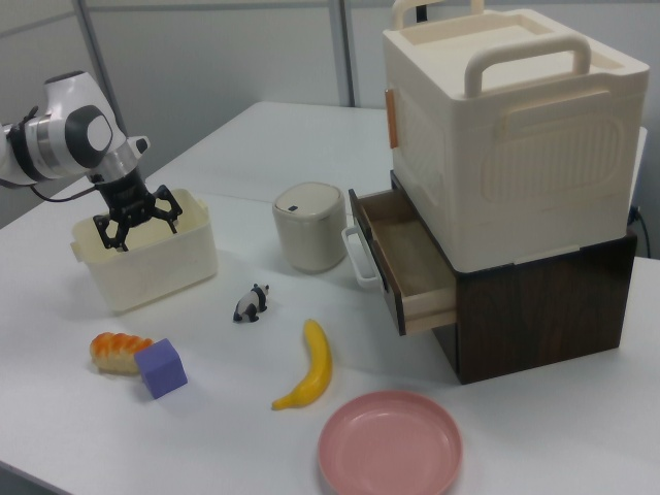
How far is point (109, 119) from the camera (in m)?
1.032
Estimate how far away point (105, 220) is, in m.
1.124
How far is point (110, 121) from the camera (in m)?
1.035
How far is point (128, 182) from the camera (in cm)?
108.3
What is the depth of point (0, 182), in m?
0.960
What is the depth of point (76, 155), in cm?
93.4
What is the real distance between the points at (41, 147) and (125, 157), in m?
0.157
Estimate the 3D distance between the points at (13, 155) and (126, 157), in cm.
18.1
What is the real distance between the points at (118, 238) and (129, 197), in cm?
9.4
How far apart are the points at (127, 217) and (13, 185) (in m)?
0.200
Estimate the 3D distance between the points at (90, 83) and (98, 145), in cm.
11.6
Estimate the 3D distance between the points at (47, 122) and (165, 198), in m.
0.266
